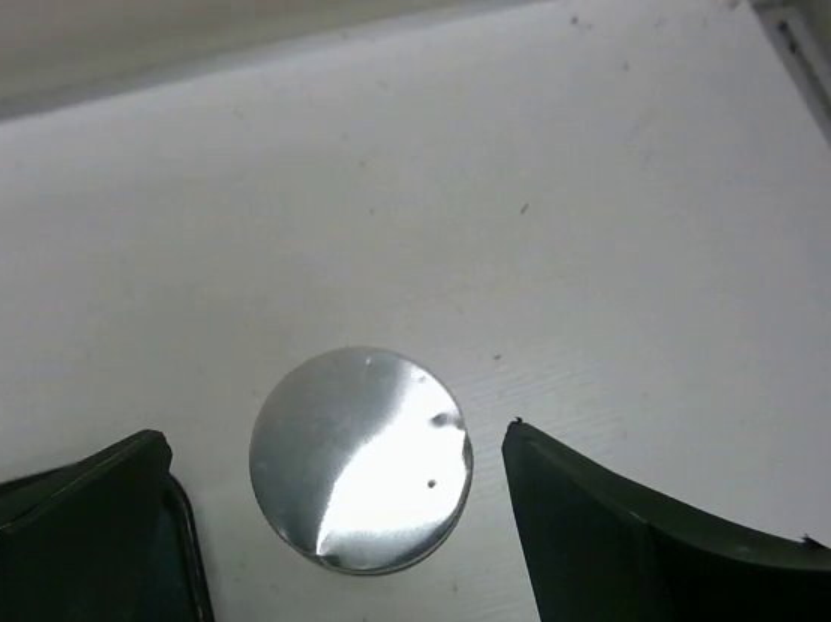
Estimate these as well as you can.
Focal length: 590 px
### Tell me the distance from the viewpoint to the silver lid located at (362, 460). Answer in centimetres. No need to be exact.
16 cm

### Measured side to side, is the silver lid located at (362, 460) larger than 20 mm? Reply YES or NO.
YES

